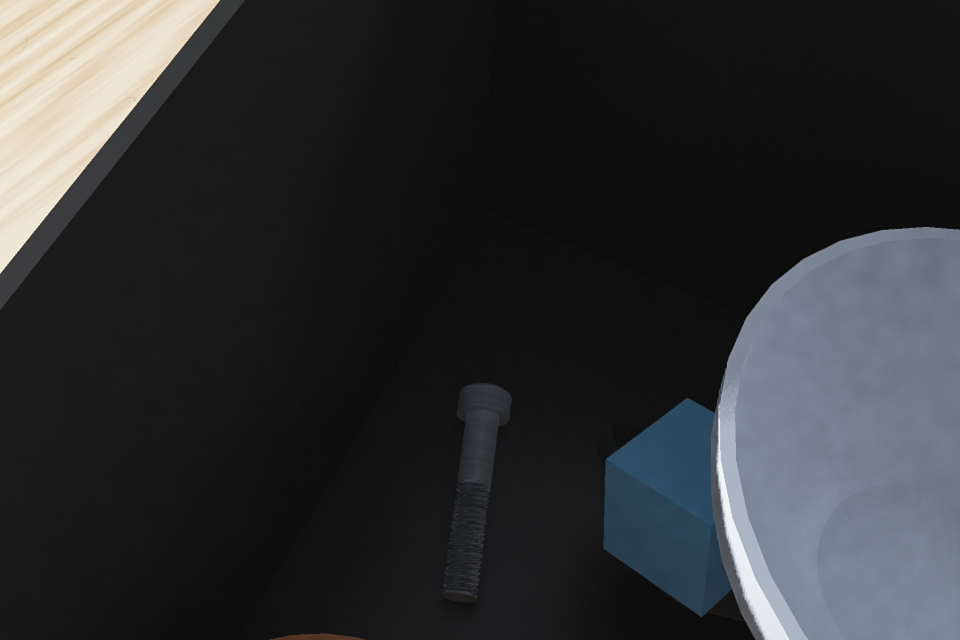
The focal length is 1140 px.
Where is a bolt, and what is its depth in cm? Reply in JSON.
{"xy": [473, 486], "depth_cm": 38.2}
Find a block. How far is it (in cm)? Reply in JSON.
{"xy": [668, 508], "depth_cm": 25.2}
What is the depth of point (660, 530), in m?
0.258
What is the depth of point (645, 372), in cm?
41.8
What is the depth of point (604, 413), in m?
0.410
